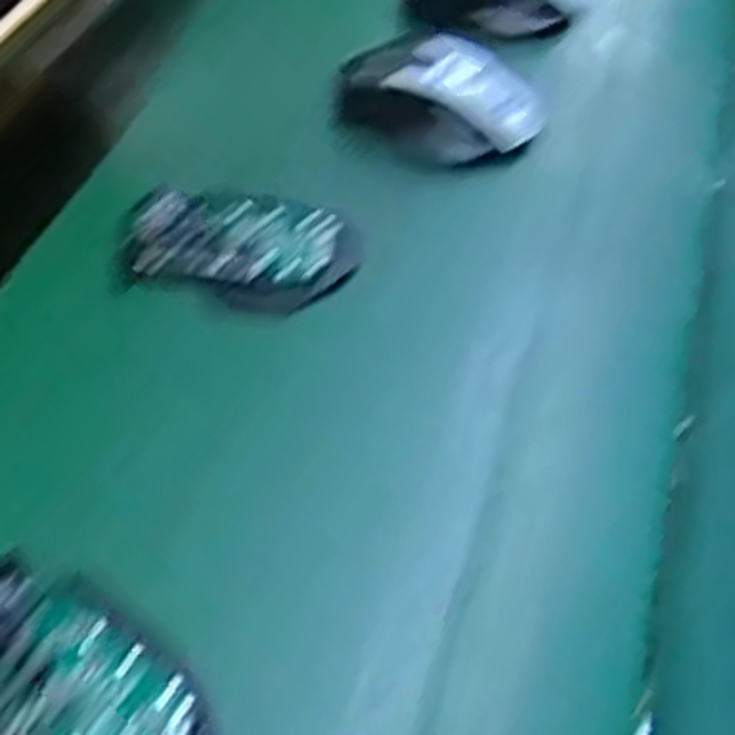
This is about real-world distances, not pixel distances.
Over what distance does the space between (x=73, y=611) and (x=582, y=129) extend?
0.36 meters

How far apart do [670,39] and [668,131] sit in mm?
102

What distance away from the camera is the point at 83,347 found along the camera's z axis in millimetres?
560

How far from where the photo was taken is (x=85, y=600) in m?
0.44

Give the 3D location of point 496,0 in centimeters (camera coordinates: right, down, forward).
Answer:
(8.1, -22.9, 70.3)

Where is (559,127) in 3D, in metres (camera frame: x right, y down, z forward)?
(0.104, -0.131, 0.619)

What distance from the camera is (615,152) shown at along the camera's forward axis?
620 mm

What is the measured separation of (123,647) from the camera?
1.413 feet

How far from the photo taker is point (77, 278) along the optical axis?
1.872ft

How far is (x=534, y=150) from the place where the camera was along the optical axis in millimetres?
618

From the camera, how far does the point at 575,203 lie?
0.62m

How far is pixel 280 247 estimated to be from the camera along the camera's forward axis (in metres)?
0.57

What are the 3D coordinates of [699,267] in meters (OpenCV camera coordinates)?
(0.169, -0.053, 0.595)

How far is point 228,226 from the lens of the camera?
0.58m
